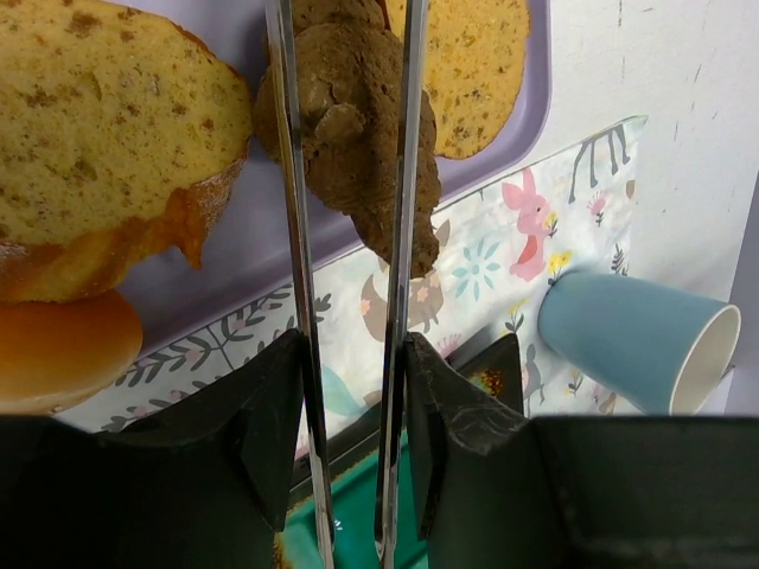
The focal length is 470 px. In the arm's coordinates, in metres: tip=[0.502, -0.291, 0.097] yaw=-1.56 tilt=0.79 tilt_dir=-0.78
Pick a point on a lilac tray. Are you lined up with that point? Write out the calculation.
Lilac tray: pixel (178, 299)
Where the gripper would land, going straight down: (262, 278)
Gap right in the image ≈ -0.036 m
Gap up in the image ≈ -0.002 m
Image right, in the arm's axes = (cos(yaw), sin(yaw)) = (cos(-1.56), sin(-1.56)) = (0.011, -1.000)
Image up, in the arm's axes = (-sin(yaw), cos(yaw)) = (1.000, 0.011)
Move = gap right * image right + gap up * image up = -0.036 * (0.011, -1.000) + (-0.002) * (1.000, 0.011) = (-0.002, 0.036) m
Goal = tip + move = (0.502, -0.291) + (-0.002, 0.036) = (0.500, -0.255) m
Distance to move = sqrt((-0.002)^2 + 0.036^2) = 0.036 m
Lined up (within 0.02 m)? 0.036 >= 0.02, so no
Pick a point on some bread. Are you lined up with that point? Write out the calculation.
Bread: pixel (64, 352)
Where the gripper would land, going straight down: (262, 278)
Gap right in the image ≈ -0.077 m
Gap up in the image ≈ 0.006 m (measured in the arm's xy plane; from this camera angle, the point appears below the landing spot)
Image right, in the arm's axes = (cos(yaw), sin(yaw)) = (cos(-1.56), sin(-1.56)) = (0.011, -1.000)
Image up, in the arm's axes = (-sin(yaw), cos(yaw)) = (1.000, 0.011)
Move = gap right * image right + gap up * image up = -0.077 * (0.011, -1.000) + 0.006 * (1.000, 0.011) = (0.005, 0.077) m
Goal = tip + move = (0.502, -0.291) + (0.005, 0.077) = (0.507, -0.214) m
Distance to move = sqrt(0.005^2 + 0.077^2) = 0.077 m
Lined up (within 0.02 m)? 0.077 >= 0.02, so no
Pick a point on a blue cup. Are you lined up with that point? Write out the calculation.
Blue cup: pixel (655, 343)
Where the gripper would land, going straight down: (262, 278)
Gap right in the image ≈ 0.207 m
Gap up in the image ≈ -0.059 m
Image right, in the arm's axes = (cos(yaw), sin(yaw)) = (cos(-1.56), sin(-1.56)) = (0.011, -1.000)
Image up, in the arm's axes = (-sin(yaw), cos(yaw)) = (1.000, 0.011)
Move = gap right * image right + gap up * image up = 0.207 * (0.011, -1.000) + (-0.059) * (1.000, 0.011) = (-0.057, -0.208) m
Goal = tip + move = (0.502, -0.291) + (-0.057, -0.208) = (0.445, -0.499) m
Distance to move = sqrt((-0.057)^2 + (-0.208)^2) = 0.216 m
Lined up (within 0.02 m)? 0.216 >= 0.02, so no
